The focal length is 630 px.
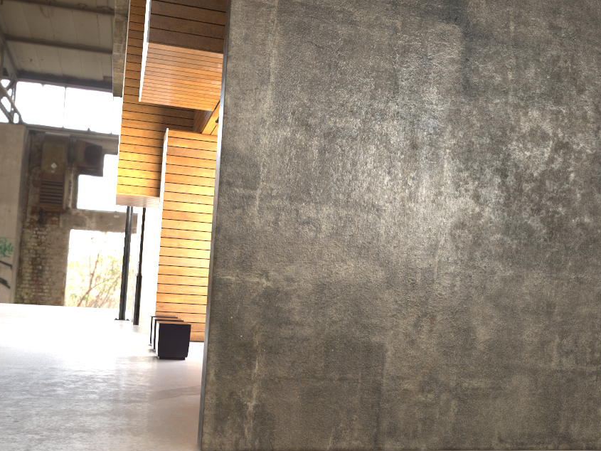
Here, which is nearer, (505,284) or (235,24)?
(235,24)

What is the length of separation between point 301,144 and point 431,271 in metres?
0.98

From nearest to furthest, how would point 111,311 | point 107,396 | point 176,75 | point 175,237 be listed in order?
point 107,396 < point 176,75 < point 175,237 < point 111,311

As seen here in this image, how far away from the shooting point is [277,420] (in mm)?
3099

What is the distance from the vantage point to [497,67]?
3.63m

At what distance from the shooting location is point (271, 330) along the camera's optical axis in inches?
123

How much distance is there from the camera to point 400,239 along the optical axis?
11.1 feet

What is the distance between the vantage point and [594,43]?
384cm

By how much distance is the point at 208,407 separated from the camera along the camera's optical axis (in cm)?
301

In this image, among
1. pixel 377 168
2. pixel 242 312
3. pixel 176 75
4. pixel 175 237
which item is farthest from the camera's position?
pixel 175 237

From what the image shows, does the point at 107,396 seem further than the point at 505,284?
Yes

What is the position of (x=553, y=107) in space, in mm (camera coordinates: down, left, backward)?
(-678, -1455, -3719)

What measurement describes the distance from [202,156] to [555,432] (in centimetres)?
681

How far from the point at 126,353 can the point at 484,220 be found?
15.9 ft

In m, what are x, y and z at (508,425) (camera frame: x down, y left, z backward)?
(1.10, -1.15, -3.46)

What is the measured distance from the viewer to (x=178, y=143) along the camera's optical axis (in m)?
9.24

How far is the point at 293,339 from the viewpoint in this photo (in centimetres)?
316

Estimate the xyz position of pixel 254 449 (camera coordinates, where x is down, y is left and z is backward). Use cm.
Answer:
(111, 23, -305)

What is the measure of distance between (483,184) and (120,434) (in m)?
2.38

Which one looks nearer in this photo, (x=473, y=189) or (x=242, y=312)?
(x=242, y=312)

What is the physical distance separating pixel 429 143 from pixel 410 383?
1293mm

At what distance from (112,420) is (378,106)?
2309mm

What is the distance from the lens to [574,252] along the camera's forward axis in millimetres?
3678
